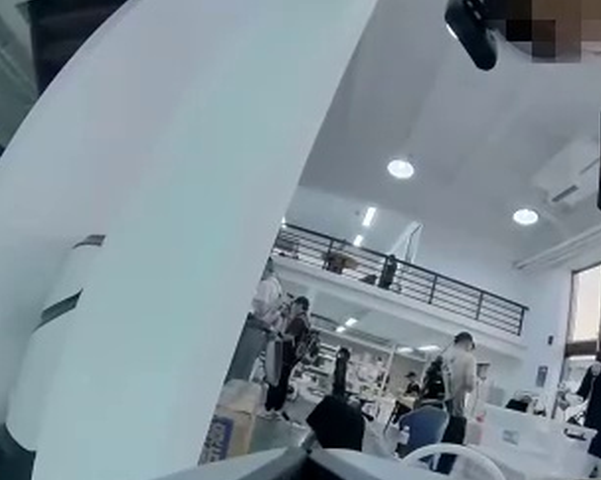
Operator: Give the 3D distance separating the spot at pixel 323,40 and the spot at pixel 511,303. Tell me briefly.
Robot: approx 711 cm
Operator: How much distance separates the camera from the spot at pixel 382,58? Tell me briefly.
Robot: Around 483 cm.
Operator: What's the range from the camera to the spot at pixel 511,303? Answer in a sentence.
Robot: It's roughly 571 cm from the lens.
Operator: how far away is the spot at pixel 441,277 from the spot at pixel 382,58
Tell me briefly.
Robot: Around 444 cm.
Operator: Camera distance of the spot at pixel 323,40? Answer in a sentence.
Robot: The depth is 60 cm.
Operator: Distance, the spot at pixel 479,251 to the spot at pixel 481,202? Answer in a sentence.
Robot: That's roughly 118 cm.
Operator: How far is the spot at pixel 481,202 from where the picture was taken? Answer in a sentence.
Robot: That's 607 cm.
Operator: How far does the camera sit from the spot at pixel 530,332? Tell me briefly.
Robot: 535 cm or so.
